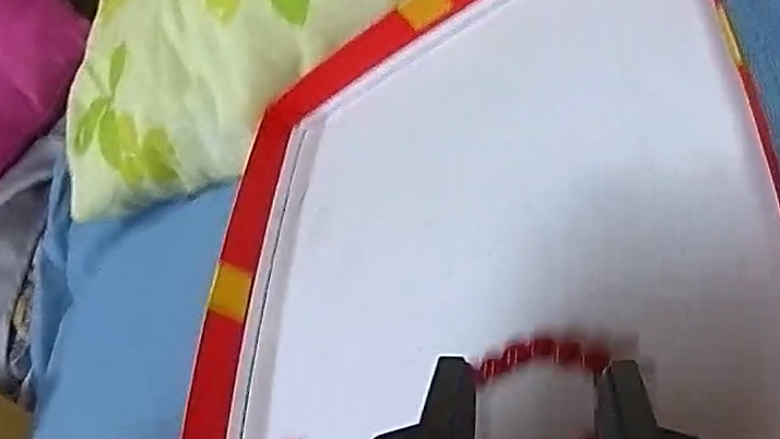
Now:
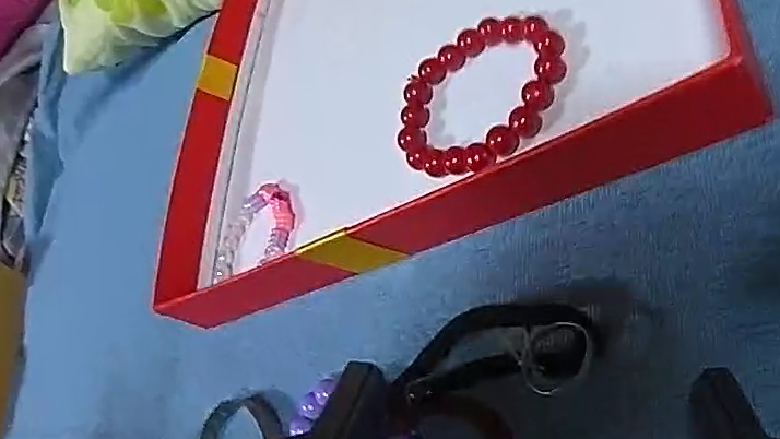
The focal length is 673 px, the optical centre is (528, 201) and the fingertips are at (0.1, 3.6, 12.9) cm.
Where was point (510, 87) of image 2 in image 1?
[564, 425]
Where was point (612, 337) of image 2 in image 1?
out of view
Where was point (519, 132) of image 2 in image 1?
out of view
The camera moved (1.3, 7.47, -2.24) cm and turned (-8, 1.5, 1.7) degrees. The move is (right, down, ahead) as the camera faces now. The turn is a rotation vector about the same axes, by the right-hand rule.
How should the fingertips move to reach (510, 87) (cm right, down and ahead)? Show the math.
Same point in image 1: (564, 425)
Lens distortion: small
Corrected for the turn = (564, 425) rotated by (8, -1.5, -1.7) degrees = (550, 324)
Parallax in y = 324 - 87 = 237 px
Pixels from centre = 324 - 201 = 123 px
Depth = (focal length × move down - pixels from centre × move ahead) / parallax = (673 × 7.47 - 123 × (-2.24)) / 237 = (5027.31 - (-275.52)) / 237 = 5302.83 / 237 = 22.4 cm
Right of the camera = (x - centre x) × depth / focal length = (510 - 528) × 22.4 / 673 = -0.6 cm
Down from the camera = (y - centre y) × depth / focal length = (87 - 201) × 22.4 / 673 = -3.8 cm
Offset = (right, down, depth) - fingertips = (-0.6, -3.8, 22.4) - (0.1, 3.6, 12.9) = (-0.7, -7.4, 9.5) cm
Between the fingers? no
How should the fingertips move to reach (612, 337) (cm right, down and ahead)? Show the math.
Same point in image 1: out of view, so can't triangulate
Depth ≈ 16.7 cm
Right of the camera = (x - centre x) × depth / focal length = (612 - 528) × 16.7 / 673 = 2.1 cm
Down from the camera = (y - centre y) × depth / focal length = (337 - 201) × 16.7 / 673 = 3.4 cm
Offset = (right, down, depth) - fingertips = (2.1, 3.4, 16.7) - (0.1, 3.6, 12.9) = (2.0, -0.2, 3.8) cm
Between the fingers? no
